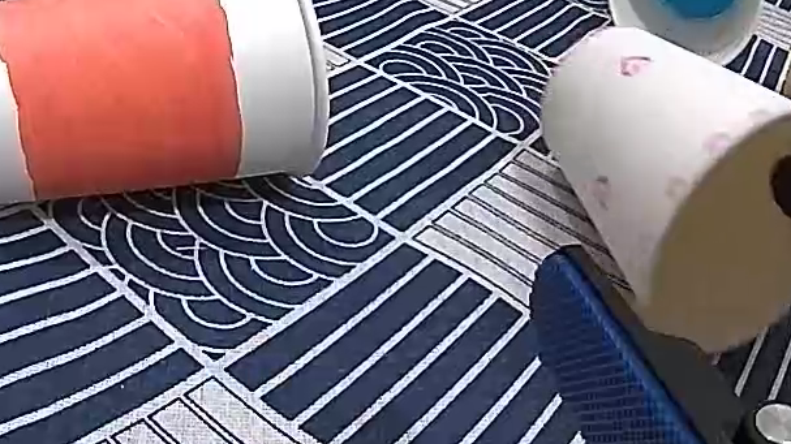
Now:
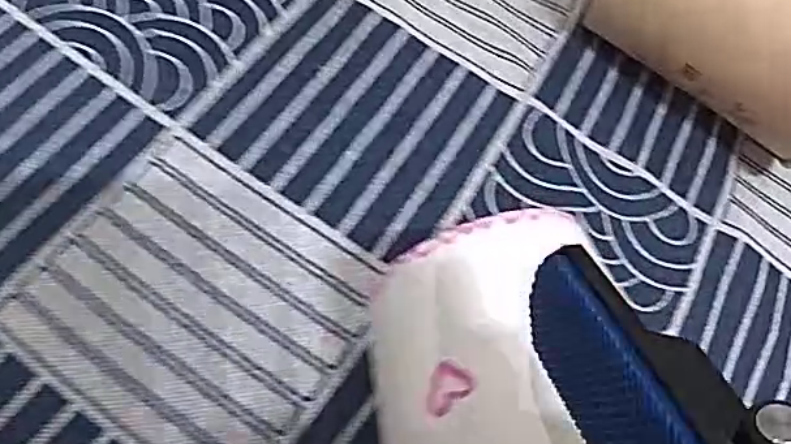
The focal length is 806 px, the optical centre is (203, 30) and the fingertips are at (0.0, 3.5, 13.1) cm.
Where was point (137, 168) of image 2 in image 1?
[502, 164]
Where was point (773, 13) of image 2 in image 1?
out of view
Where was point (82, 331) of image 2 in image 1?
[489, 250]
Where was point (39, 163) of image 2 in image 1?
[425, 155]
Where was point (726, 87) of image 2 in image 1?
out of view
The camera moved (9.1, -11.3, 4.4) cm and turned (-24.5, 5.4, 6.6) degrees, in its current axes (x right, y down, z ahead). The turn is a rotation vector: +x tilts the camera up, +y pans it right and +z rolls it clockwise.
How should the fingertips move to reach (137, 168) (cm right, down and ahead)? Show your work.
Match in image 1: (502, 164)
Lens distortion: large, but it has little effect on this depth
With the camera's turn undone = (502, 164) rotated by (24.5, -5.4, -6.6) degrees = (418, -217)
Parallax in y = -217 - 168 = -385 px
Pixels from centre = -217 - 30 = -247 px
Depth = (focal length × move down - pixels from centre × move ahead) / parallax = (806 × (-11.3) - (-247) × 4.4) / (-385) = (-9107.8 - (-1086.8)) / (-385) = -8021 / (-385) = 20.8 cm
Right of the camera = (x - centre x) × depth / focal length = (137 - 203) × 20.8 / 806 = -1.7 cm
Down from the camera = (y - centre y) × depth / focal length = (168 - 30) × 20.8 / 806 = 3.6 cm
From the fingertips = (right, down, depth) - fingertips = (-1.7, 3.6, 20.8) - (0.0, 3.5, 13.1) = (-1.7, 0.1, 7.7) cm
Would the fingertips close on that exact spot? no
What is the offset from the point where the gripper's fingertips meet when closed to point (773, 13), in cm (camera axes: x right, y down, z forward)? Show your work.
Match in image 1: out of view, so can't triangulate
Estimated depth ≈ 18.9 cm
Right of the camera ≈ 16.4 cm
Down from the camera ≈ -0.5 cm
From the fingertips = (right, down, depth) - fingertips = (16.4, -0.5, 18.9) - (0.0, 3.5, 13.1) = (16.4, -4.0, 5.8) cm
Would the fingertips close on that exact spot? no
